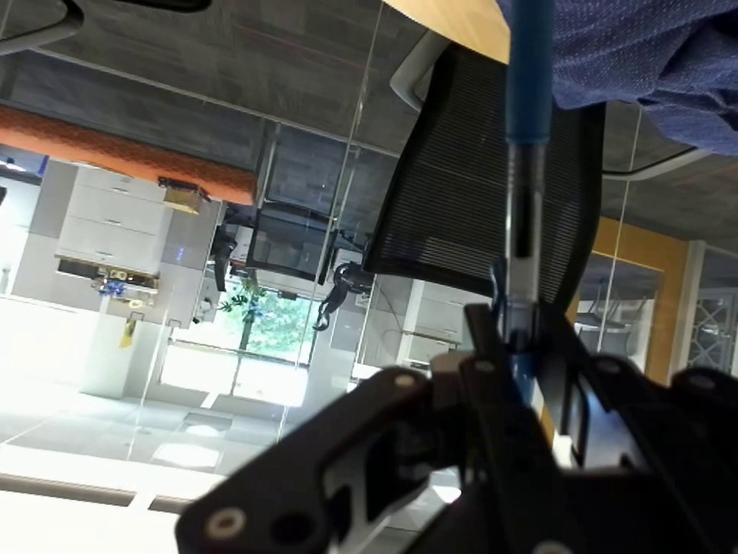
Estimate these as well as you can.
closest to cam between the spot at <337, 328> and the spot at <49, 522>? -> spot at <49, 522>
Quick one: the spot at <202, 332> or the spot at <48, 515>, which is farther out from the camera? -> spot at <202, 332>
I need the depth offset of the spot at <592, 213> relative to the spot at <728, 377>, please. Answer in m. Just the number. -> 1.04
